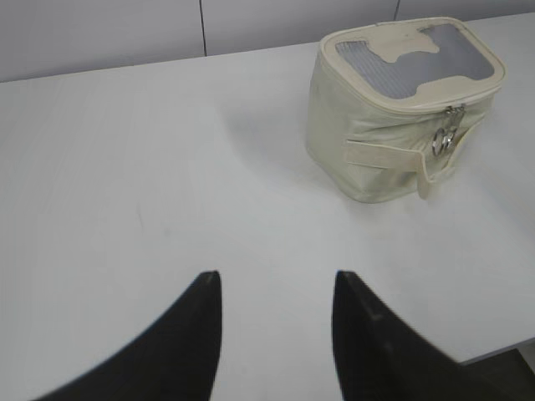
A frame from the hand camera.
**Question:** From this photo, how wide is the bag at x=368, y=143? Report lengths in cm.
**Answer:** I'd estimate 17.3 cm.

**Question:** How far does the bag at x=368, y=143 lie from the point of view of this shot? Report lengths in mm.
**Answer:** 368 mm from the camera.

